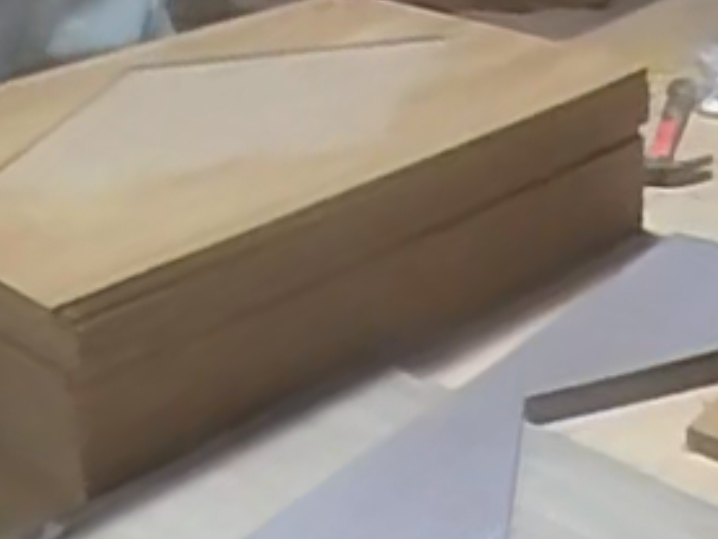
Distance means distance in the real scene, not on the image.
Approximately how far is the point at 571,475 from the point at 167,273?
0.291 metres

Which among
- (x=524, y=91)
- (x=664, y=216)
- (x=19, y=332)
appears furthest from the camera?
(x=664, y=216)

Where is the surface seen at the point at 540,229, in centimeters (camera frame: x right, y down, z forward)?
(15.3, -3.4, 124.5)

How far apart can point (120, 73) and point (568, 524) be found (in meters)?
0.593

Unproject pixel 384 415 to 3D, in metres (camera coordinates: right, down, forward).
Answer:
(0.019, 0.104, 1.066)

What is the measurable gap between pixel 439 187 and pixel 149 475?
315 mm

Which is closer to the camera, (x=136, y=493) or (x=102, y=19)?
(x=136, y=493)

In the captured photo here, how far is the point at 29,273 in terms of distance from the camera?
3.125 ft

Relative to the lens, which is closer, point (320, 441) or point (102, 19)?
point (320, 441)

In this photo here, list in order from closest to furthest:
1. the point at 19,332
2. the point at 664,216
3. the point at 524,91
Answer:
1. the point at 19,332
2. the point at 524,91
3. the point at 664,216

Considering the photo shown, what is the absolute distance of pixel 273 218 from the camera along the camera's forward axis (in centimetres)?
102.3

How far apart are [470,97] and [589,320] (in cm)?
20.8

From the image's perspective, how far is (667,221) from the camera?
144.6cm

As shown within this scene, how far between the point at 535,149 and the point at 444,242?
133 millimetres

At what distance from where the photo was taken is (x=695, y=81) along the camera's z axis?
1.691 meters

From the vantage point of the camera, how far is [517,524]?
3.001 ft

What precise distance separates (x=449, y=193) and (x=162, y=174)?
219 mm

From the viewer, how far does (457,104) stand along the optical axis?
3.905ft

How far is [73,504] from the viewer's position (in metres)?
0.971

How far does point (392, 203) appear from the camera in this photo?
1092 millimetres

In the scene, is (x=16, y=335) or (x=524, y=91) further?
(x=524, y=91)

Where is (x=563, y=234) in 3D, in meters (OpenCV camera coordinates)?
(0.177, -0.030, 1.272)

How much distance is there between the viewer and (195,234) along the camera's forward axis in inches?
39.98
